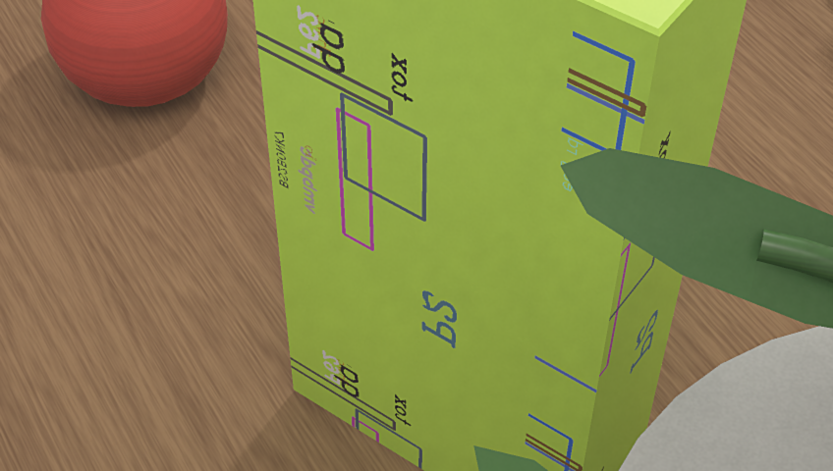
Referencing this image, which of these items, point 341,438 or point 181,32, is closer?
point 341,438

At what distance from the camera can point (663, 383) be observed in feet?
1.328

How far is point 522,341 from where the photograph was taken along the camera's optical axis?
315 mm

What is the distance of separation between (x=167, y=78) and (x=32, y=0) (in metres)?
0.093

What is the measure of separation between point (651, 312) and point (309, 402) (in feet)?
0.390

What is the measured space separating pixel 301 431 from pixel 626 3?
7.63 inches

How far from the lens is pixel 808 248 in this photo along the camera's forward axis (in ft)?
0.550

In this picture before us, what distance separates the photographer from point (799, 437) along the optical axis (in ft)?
0.822

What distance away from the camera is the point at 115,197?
450 millimetres

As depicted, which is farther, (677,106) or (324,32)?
(324,32)

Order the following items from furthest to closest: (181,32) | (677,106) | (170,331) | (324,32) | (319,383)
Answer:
1. (181,32)
2. (170,331)
3. (319,383)
4. (324,32)
5. (677,106)

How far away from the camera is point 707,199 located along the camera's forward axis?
17.0 cm

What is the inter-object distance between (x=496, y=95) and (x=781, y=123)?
0.233m

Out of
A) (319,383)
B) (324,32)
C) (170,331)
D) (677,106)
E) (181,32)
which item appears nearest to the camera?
(677,106)

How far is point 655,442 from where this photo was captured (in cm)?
25.0

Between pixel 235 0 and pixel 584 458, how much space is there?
25.1 cm

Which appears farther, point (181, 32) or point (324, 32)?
point (181, 32)

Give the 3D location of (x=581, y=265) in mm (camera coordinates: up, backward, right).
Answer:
(-6, -285, 33)

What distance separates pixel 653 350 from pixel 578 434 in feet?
0.099

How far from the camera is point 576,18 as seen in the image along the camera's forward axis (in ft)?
0.794

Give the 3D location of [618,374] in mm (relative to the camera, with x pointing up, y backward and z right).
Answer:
(-31, -320, 45)

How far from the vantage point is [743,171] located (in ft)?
1.507

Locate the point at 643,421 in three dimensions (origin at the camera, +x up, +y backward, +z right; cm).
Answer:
(-4.8, -37.0, 5.9)
